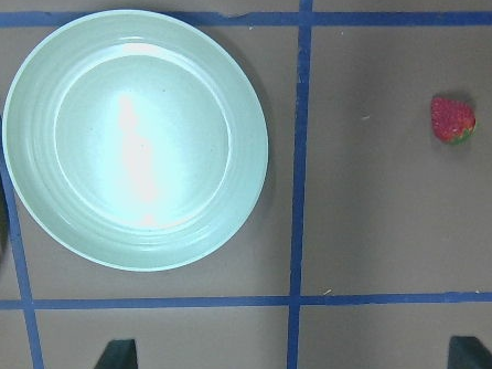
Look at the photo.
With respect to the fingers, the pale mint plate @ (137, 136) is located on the left.
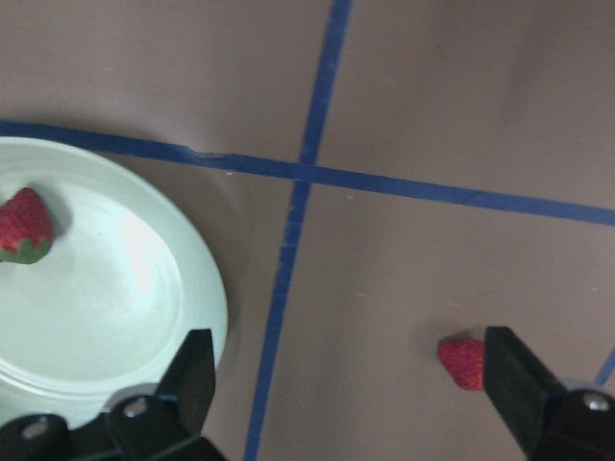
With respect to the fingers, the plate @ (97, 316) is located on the left.
